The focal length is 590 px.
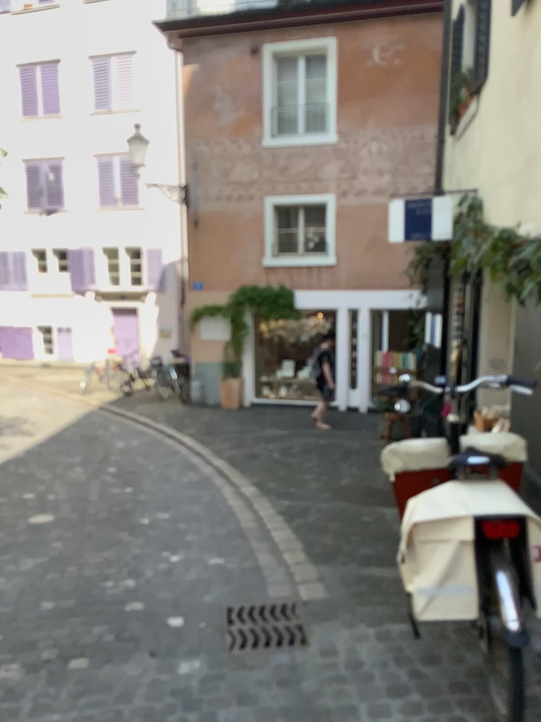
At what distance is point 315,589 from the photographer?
10.4 ft

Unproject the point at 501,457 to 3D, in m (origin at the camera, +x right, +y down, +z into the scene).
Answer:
(0.81, 0.34, 2.06)

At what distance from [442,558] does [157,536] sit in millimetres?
2739

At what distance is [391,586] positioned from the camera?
3.11m

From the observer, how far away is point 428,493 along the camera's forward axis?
2.07m

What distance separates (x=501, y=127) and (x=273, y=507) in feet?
11.3

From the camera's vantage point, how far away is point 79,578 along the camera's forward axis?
344 cm

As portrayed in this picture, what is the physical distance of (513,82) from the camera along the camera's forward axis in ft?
13.7

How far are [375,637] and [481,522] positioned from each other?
1082mm

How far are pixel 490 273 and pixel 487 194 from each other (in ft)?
5.06

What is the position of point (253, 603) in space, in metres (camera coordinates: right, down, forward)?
(-0.09, 1.27, 3.04)

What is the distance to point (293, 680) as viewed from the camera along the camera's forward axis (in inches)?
92.3

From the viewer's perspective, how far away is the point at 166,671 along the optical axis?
8.01 ft

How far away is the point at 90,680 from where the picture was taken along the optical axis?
2387 mm

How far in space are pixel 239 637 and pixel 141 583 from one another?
87 centimetres

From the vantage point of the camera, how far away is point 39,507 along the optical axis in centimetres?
493

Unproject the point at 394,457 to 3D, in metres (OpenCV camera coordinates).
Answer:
(0.62, 0.49, 2.96)
